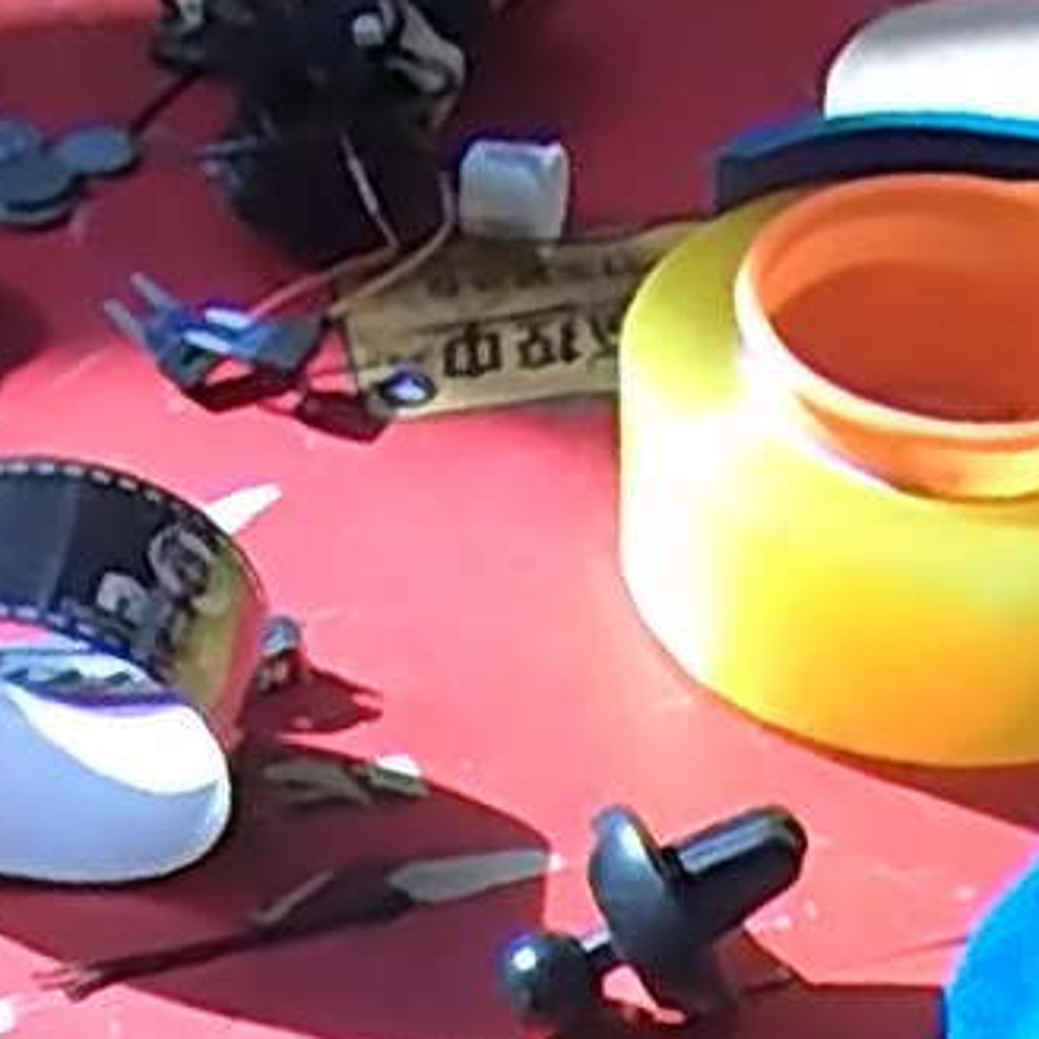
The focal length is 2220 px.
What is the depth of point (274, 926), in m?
0.357
